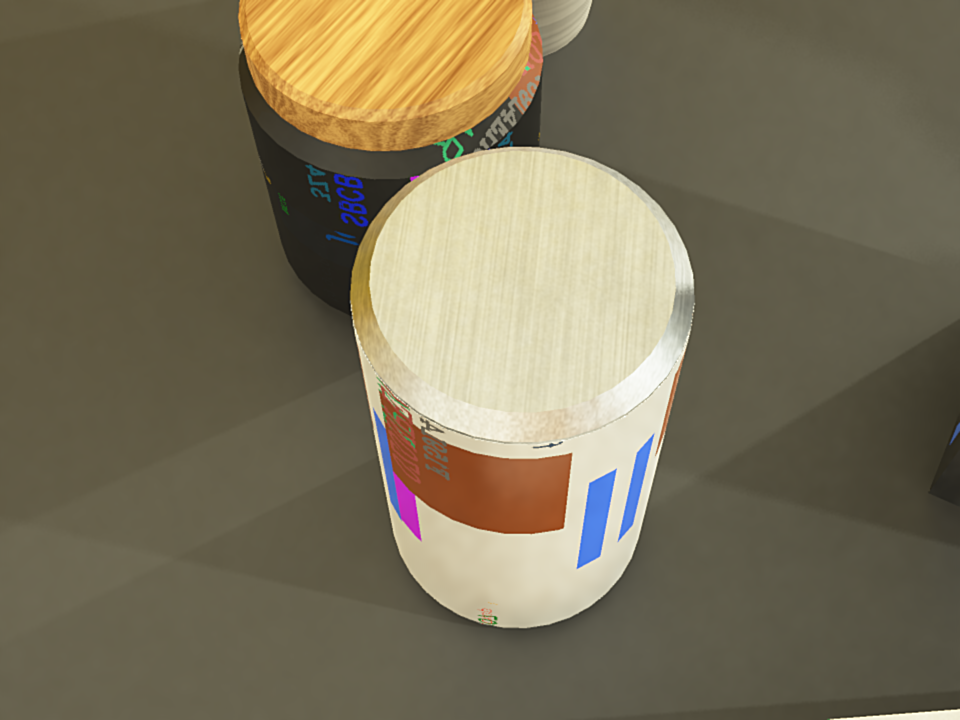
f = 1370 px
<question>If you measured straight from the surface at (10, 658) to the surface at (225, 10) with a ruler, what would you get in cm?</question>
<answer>22.0 centimetres</answer>
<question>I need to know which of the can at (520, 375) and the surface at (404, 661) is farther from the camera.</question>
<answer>the surface at (404, 661)</answer>
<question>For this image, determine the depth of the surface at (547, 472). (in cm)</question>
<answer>26.0 centimetres</answer>
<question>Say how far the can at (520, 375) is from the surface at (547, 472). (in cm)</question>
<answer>2.2 centimetres</answer>
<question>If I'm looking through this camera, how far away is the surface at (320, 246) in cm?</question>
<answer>36.2 centimetres</answer>
